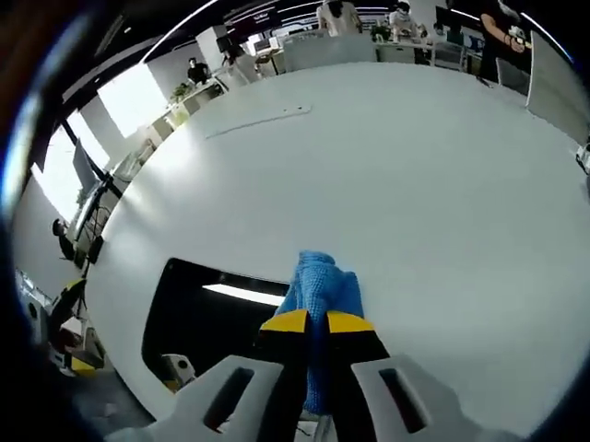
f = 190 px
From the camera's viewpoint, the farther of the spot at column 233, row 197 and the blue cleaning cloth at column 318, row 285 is the spot at column 233, row 197.
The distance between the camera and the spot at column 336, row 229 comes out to 7.0 inches.
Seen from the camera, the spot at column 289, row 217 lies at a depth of 7.8 inches.
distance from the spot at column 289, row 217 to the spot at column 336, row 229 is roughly 2.0 inches
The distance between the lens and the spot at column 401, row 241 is 6.1 inches.
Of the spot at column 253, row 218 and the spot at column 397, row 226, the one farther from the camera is the spot at column 253, row 218.
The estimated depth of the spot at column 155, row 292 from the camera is 7.2 inches.
